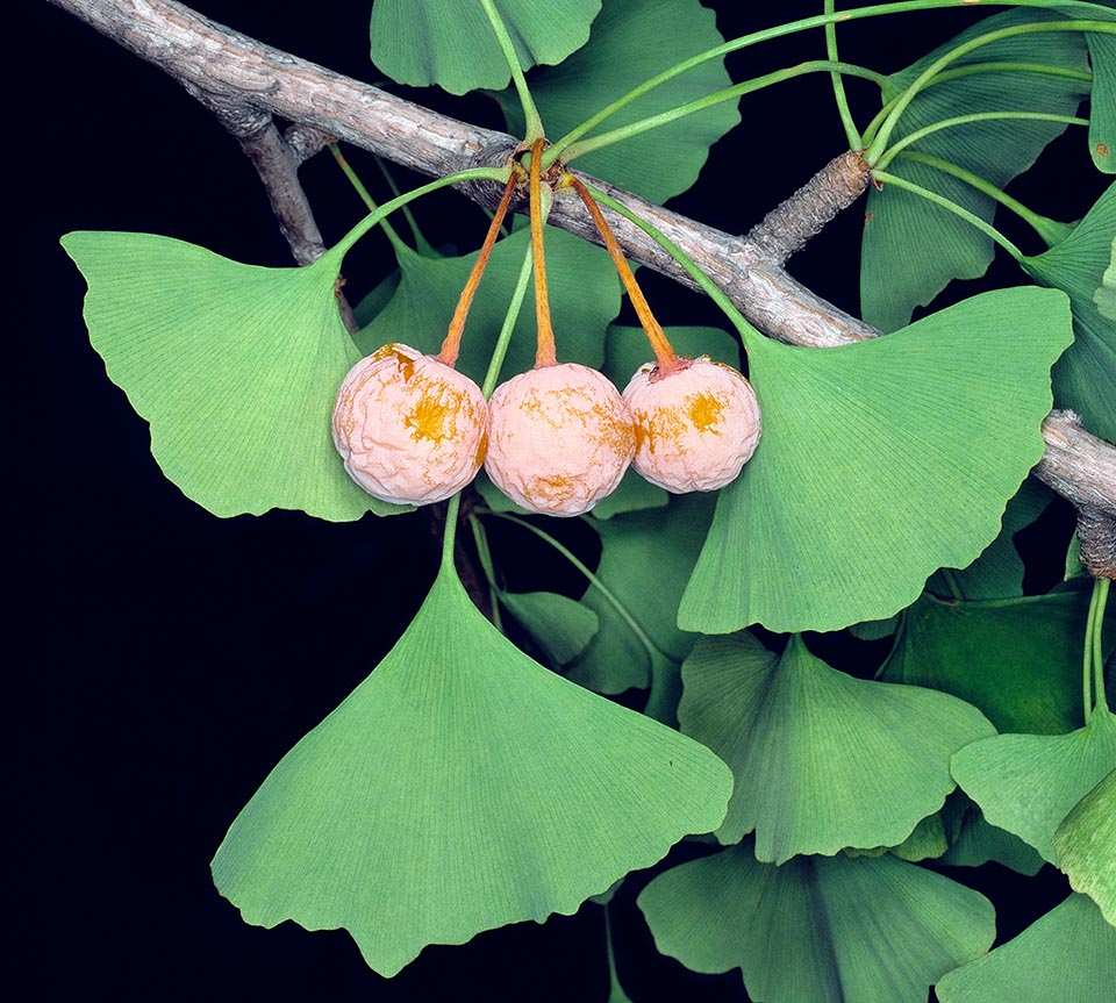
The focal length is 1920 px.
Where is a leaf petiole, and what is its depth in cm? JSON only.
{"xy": [951, 208], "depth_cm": 34.5}
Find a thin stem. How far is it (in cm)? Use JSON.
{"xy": [713, 101], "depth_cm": 33.2}
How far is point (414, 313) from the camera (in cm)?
39.5
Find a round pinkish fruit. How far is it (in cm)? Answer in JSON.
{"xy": [409, 427], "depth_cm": 30.8}
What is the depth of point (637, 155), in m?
0.402
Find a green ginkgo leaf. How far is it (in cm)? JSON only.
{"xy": [460, 795], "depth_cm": 33.2}
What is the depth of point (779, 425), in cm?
32.4
